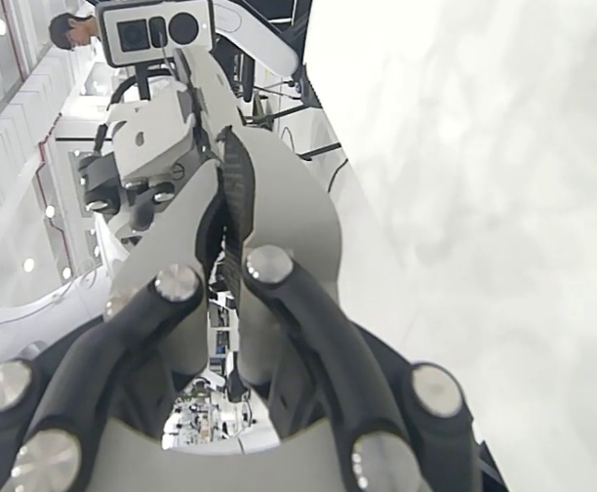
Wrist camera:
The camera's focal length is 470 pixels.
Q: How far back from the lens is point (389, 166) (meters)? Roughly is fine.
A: 0.35
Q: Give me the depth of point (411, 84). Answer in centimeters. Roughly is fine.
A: 31
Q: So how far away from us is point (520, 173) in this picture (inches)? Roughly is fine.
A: 9
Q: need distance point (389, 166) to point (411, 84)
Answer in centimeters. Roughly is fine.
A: 7
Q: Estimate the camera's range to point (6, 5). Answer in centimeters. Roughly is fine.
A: 418
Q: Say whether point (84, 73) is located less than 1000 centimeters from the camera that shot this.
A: yes
